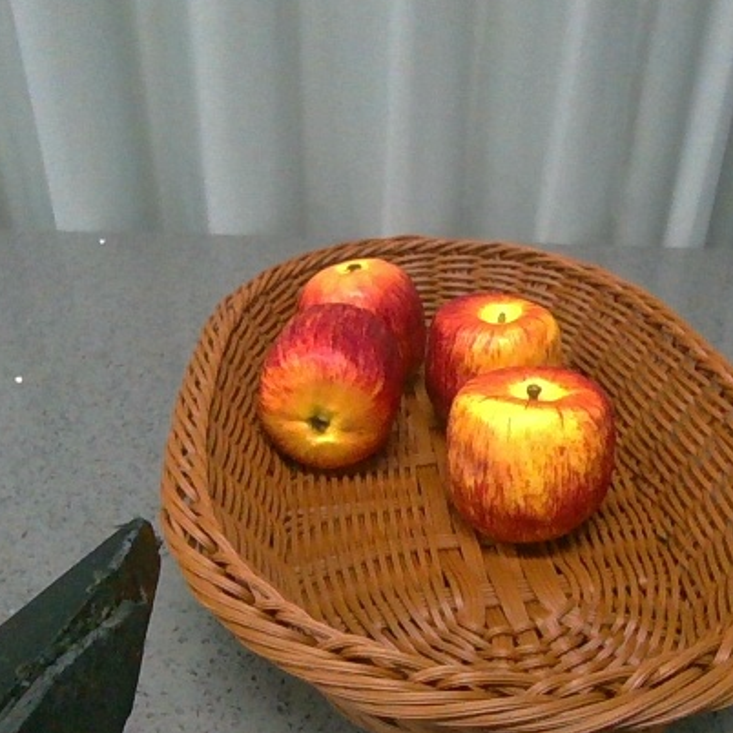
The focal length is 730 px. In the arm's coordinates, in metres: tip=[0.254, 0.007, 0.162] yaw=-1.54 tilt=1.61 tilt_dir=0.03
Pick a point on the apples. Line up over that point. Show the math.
Apples: pixel (527, 454)
Going straight down, the gripper lands: below the image
Gap right in the image ≈ 0.045 m
Gap up in the image ≈ 0.138 m
Image right, in the arm's axes = (cos(yaw), sin(yaw)) = (cos(-1.54), sin(-1.54)) = (0.031, -1.000)
Image up, in the arm's axes = (-sin(yaw), cos(yaw)) = (1.000, 0.031)
Move = gap right × image right + gap up × image up = 0.045 × (0.031, -1.000) + 0.138 × (1.000, 0.031) = (0.139, -0.041) m
Target = tip + move = (0.254, 0.007) + (0.139, -0.041) = (0.393, -0.034) m
Length of the move = √(0.139² + (-0.041)²) = 0.145 m
Lined up to begin with (within 0.02 m)? 0.145 ≥ 0.02, so no
